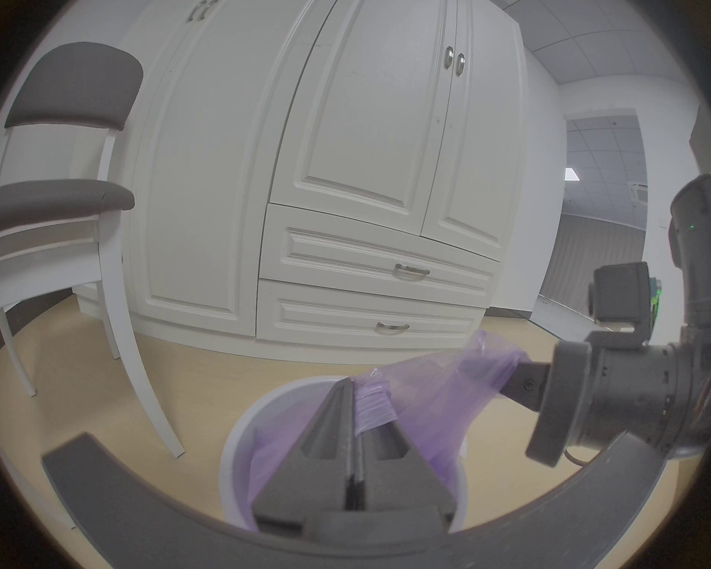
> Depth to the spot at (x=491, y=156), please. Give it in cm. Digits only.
48.5
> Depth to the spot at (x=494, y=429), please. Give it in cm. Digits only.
41.8
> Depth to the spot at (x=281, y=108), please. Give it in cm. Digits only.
33.6
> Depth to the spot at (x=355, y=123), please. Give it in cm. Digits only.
38.6
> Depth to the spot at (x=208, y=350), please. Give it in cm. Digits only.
50.1
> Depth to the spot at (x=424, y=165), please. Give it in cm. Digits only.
45.6
